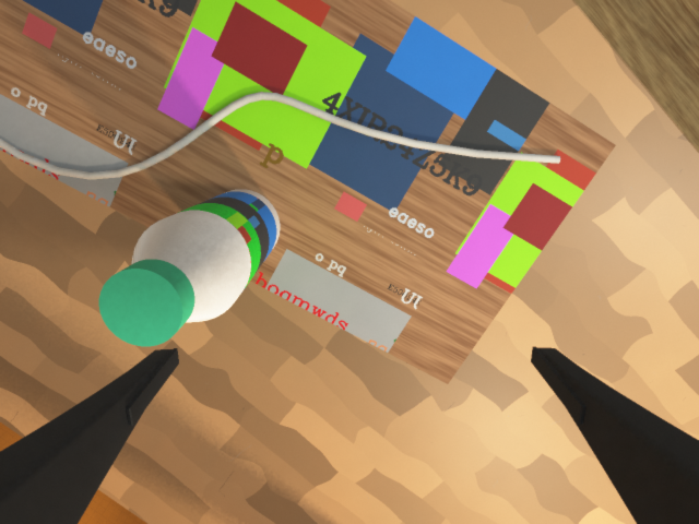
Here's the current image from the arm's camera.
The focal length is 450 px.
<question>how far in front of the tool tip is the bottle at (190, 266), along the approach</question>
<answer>For the fingertips to be even with the bottle at (190, 266), the arm must advance 0.05 meters.</answer>
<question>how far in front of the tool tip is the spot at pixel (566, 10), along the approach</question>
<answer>For the fingertips to be even with the spot at pixel (566, 10), the arm must advance 0.19 meters.</answer>
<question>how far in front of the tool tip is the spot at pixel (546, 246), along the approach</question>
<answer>For the fingertips to be even with the spot at pixel (546, 246), the arm must advance 0.19 meters.</answer>
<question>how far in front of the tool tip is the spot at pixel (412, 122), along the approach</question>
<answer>For the fingertips to be even with the spot at pixel (412, 122), the arm must advance 0.19 meters.</answer>
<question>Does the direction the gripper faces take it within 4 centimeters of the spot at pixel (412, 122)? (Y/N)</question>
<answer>N</answer>
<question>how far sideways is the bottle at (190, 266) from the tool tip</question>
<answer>Lining my fingers up with the bottle at (190, 266) takes a sideways move of 0.07 meters to the left.</answer>
